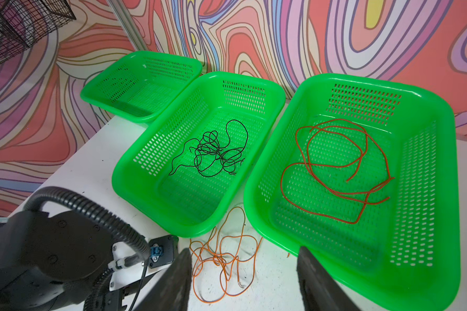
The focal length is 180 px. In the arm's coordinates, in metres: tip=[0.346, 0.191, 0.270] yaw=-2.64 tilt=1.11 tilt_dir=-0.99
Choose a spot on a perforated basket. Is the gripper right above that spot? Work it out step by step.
Perforated basket: pixel (392, 255)
Going straight down, the gripper lands at: (264, 283)
Offset right in the image: about 0.201 m
Offset up in the image: about 0.029 m
Image right, in the arm's axes = (cos(yaw), sin(yaw)) = (cos(-2.64), sin(-2.64)) = (-0.877, -0.481)
Image up, in the arm's axes = (-sin(yaw), cos(yaw)) = (0.481, -0.877)
Move = offset right * image right + offset up * image up = 0.201 * (-0.877, -0.481) + 0.029 * (0.481, -0.877) = (-0.162, -0.122) m
New position = tip + move = (0.346, 0.191) + (-0.162, -0.122) = (0.184, 0.069) m
Length of the move = sqrt((-0.162)^2 + (-0.122)^2) = 0.203 m
Lined up (within 0.02 m)? 0.203 >= 0.02, so no
